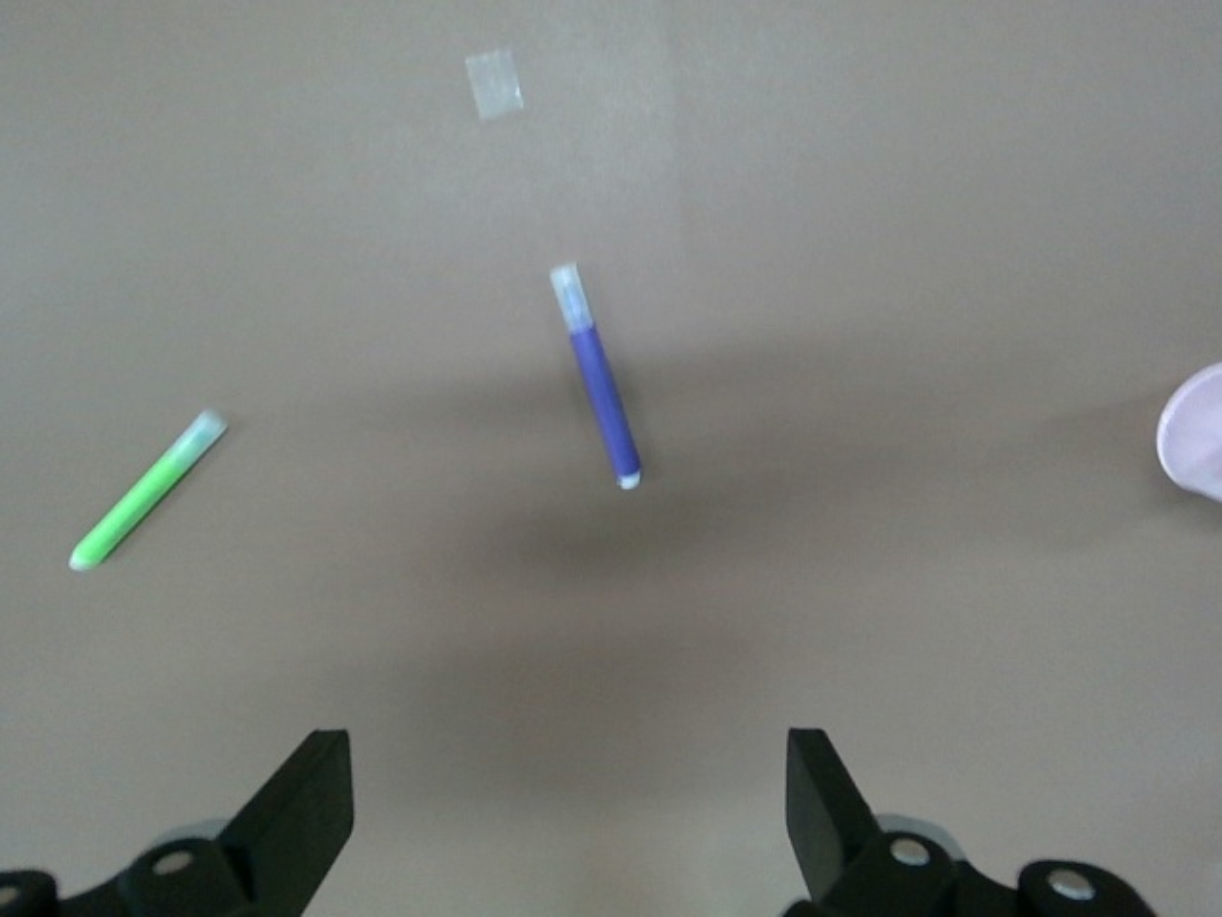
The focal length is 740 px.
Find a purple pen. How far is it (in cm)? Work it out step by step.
Position in the image: (600, 377)
Edge pixels: (560, 265), (633, 487)
Apparent size = √((633 − 560)² + (487 − 265)²) = 234 px
True size ≈ 13.4 cm
Distance = focal length × true size / apparent size = 740 × 13.4 / 234 = 42.4 cm
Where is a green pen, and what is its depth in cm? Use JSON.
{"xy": [144, 493], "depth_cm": 44.1}
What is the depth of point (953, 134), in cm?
39.6
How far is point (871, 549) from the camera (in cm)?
46.7
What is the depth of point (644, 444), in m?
0.445
